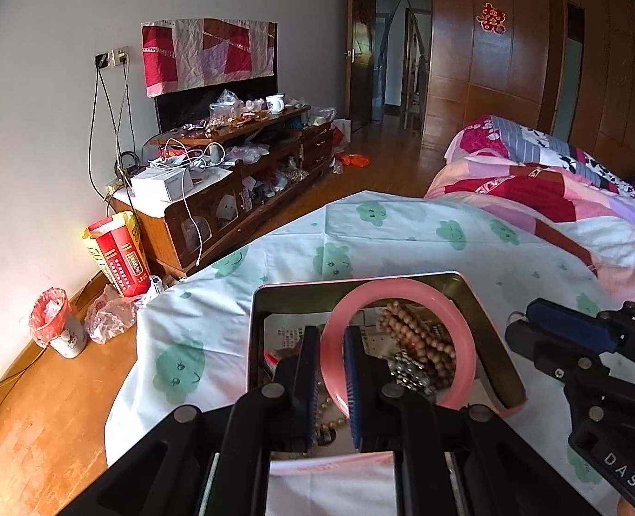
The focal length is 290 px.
Operator: How far would I have to move to get from the open metal tin at (495,354) to the spot at (398,146) in a straight line?
Robot: 3.05 meters
Operator: How far would I have to move to get from the spot at (397,172) to the cluttered wooden cabinet at (243,183) in a straight line?
Robot: 1.36 meters
Operator: How far would I have to move to get from the spot at (361,101) to the spot at (426,295) in a straight line?
Robot: 3.52 meters
Operator: How far would I have to move to get from the spot at (238,123) to the spot at (123,460) in a straight line?
Robot: 1.30 meters
Operator: What distance separates the open metal tin at (495,354) from the camera?
Robot: 0.20 meters
Operator: Between the cluttered wooden cabinet at (243,183) and the spot at (361,101), what's closest to the camera?
Robot: the cluttered wooden cabinet at (243,183)
Operator: How far is the spot at (438,79) from where the picture was taken?
Robot: 2.28 meters
